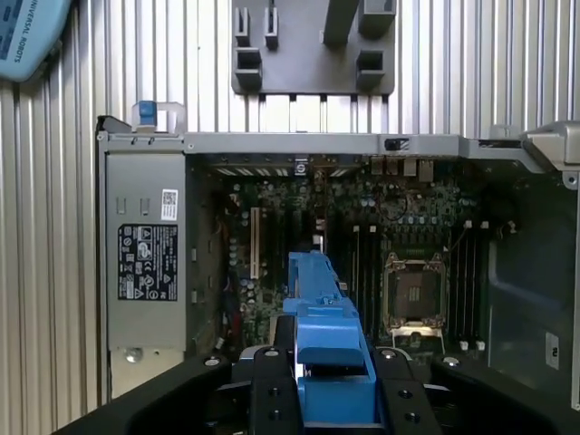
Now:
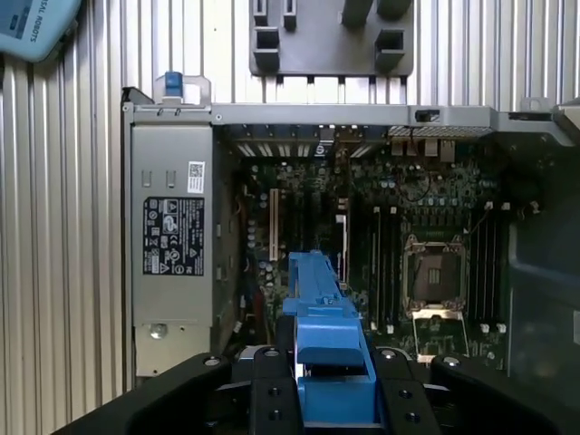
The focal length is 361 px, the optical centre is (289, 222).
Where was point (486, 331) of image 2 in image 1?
[465, 348]
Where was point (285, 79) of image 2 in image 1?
[268, 97]
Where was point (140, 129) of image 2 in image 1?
[115, 157]
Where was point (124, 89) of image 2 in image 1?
[99, 117]
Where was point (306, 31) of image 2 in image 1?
[288, 50]
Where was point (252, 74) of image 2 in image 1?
[235, 93]
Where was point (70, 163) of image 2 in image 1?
[55, 180]
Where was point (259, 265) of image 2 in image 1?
[241, 282]
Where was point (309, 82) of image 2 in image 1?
[291, 99]
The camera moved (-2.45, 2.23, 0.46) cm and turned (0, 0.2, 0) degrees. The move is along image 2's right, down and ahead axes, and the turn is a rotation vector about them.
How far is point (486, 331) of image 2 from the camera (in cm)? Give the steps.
Same point in image 1: (465, 348)
Lens distortion: small
Corrected for the turn = (465, 348) rotated by (0, -0.2, 0) degrees = (463, 348)
Shift in x = 463 - 486 = -23 px
Pixels from centre = 463 - 289 = 174 px
Depth = (focal length * move right - pixels from centre * move ahead) / shift = (361 * (-2.45) - 174 * 0.46) / (-23) = (-884.45 - 80.04) / (-23) = -964.49 / (-23) = 41.9 cm
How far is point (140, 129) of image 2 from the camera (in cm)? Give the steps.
Same point in image 1: (115, 157)
Lens distortion: small
Corrected for the turn = (115, 157) rotated by (0, -0.2, 0) degrees = (113, 157)
Shift in y = 157 - 129 = 28 px
Pixels from centre = 157 - 222 = -65 px
Depth = (focal length * move down - pixels from centre * move ahead) / shift = (361 * 2.23 - (-65) * 0.46) / 28 = (805.03 - (-29.9)) / 28 = 834.93 / 28 = 29.8 cm
